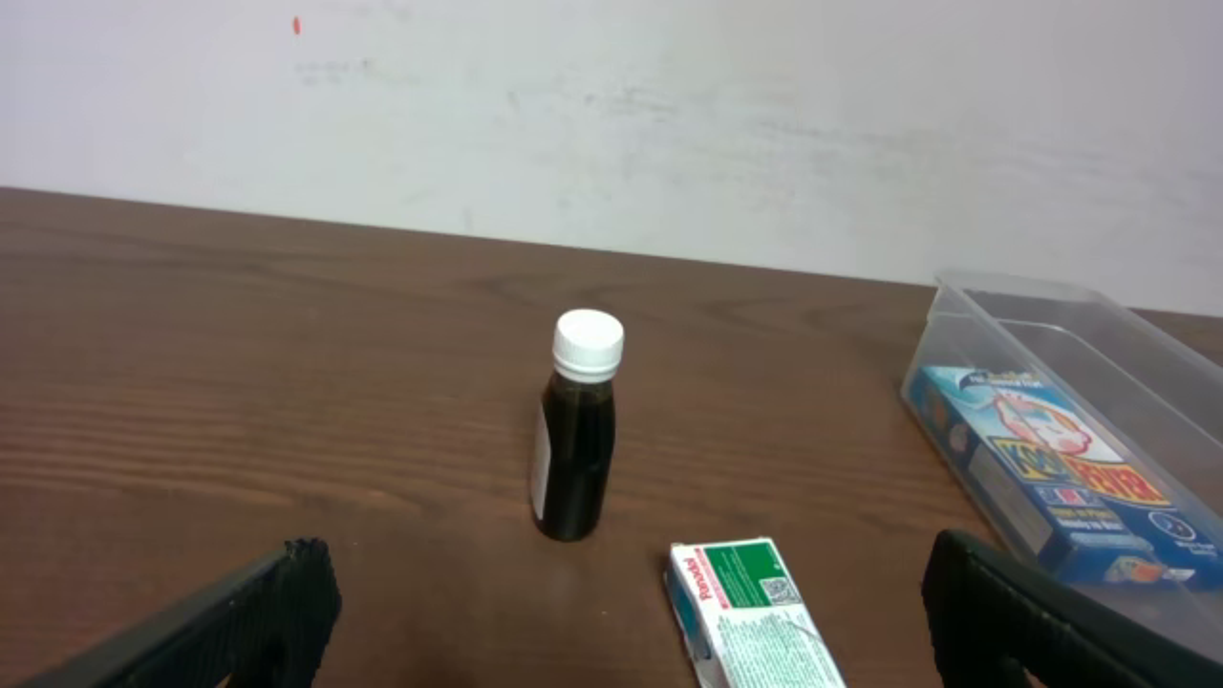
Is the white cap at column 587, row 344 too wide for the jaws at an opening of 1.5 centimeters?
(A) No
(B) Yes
(B)
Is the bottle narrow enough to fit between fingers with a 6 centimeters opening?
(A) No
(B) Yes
(B)
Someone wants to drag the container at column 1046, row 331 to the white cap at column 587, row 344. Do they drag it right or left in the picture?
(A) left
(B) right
(A)
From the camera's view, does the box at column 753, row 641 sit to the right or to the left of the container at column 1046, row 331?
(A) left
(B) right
(A)
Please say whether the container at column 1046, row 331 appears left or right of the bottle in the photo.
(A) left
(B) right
(B)
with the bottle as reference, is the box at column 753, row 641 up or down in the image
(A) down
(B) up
(A)
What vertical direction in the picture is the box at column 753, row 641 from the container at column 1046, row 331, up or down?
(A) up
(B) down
(B)
